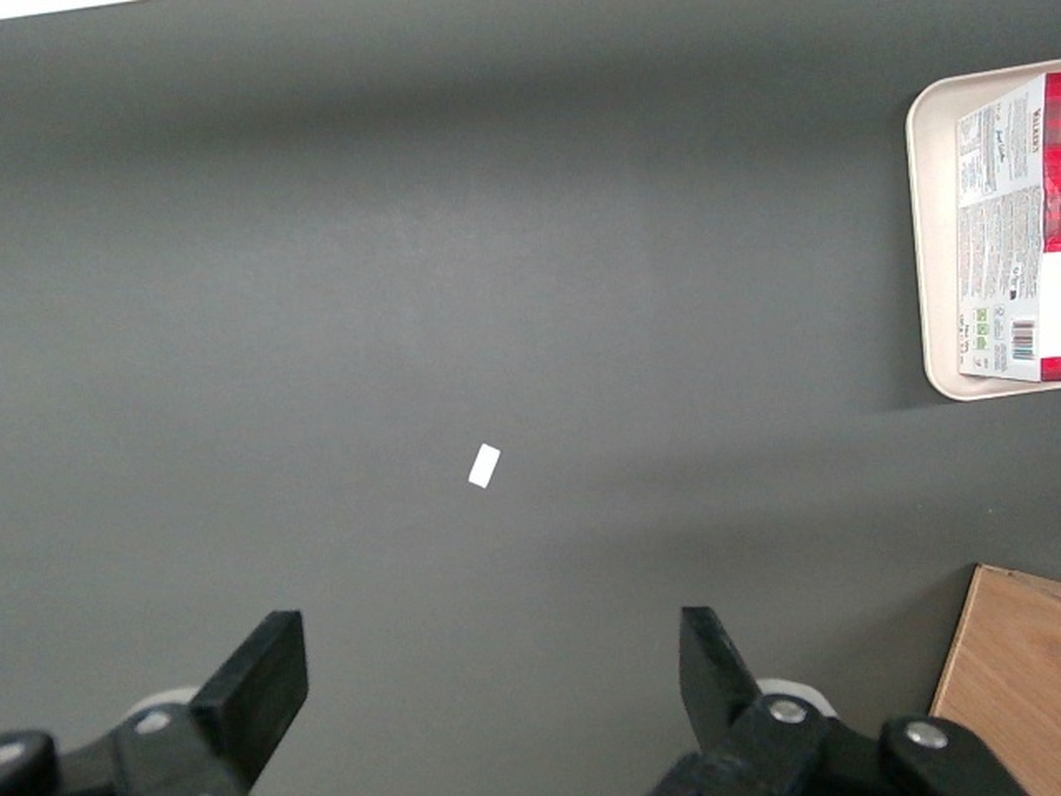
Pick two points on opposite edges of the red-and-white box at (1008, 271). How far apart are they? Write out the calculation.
Real span ≈ 21.0 cm
Edges: (1008, 93), (1008, 377)
Apparent span = 377 - 93 = 284 px
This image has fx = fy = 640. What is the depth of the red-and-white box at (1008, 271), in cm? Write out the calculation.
Depth = focal length × real span / apparent span = 640 × 21.0 / 284 = 47.3 cm
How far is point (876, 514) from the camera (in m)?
0.573
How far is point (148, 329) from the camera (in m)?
0.574
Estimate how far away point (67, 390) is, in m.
0.583
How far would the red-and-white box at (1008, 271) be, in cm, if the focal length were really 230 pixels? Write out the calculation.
Depth = focal length × real span / apparent span = 230 × 21.0 / 284 = 17.0 cm
